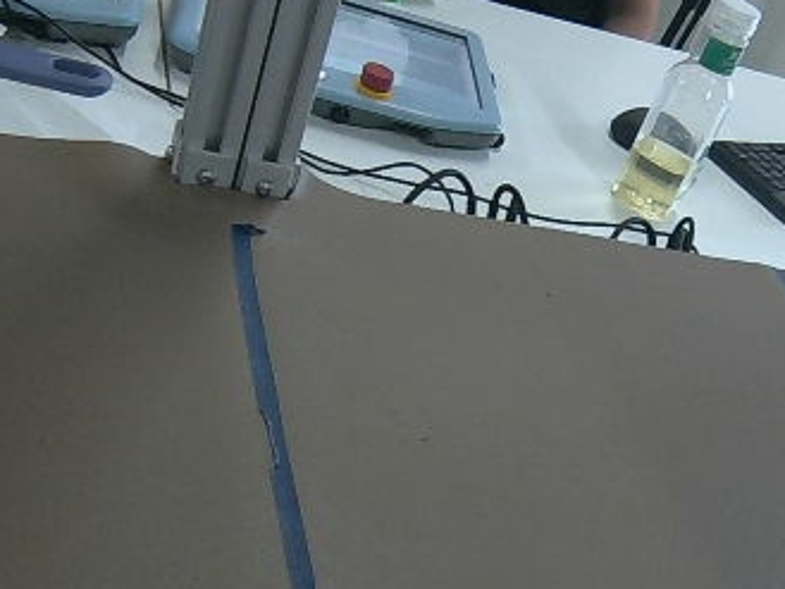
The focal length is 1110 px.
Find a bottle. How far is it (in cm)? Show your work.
Pixel: (683, 122)
Opposite edges: (659, 90), (718, 120)
Size in pixels = sqrt((718 - 659)^2 + (120 - 90)^2) = 66 px
Real size: about 6.0 cm
Distance = focal length * real size / size in pixels = 1110 * 6.0 / 66 = 100.9 cm
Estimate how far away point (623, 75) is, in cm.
131.7
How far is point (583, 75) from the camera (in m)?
1.27
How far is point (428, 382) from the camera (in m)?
0.56
